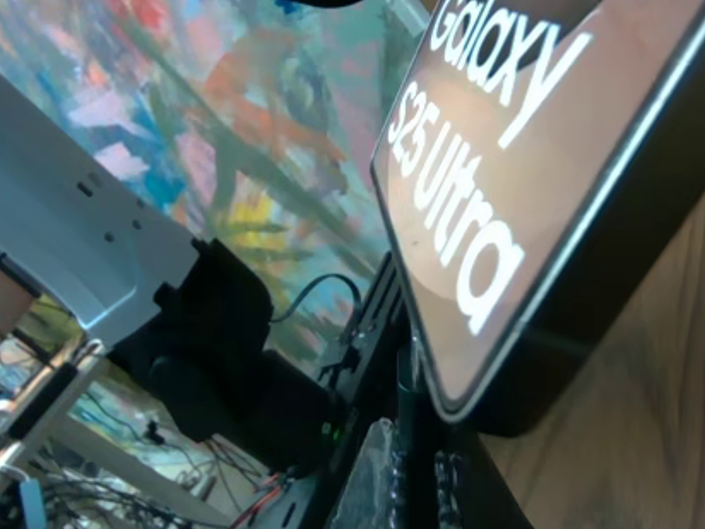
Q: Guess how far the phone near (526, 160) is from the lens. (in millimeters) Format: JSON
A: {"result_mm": 51}
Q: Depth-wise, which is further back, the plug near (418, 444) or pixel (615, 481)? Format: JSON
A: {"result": "pixel (615, 481)"}
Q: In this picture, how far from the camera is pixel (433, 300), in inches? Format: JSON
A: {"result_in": 2.4}
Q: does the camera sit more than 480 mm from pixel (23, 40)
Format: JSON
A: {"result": true}
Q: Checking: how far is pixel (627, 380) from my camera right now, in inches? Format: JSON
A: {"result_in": 10.2}
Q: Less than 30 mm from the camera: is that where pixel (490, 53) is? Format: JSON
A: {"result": false}
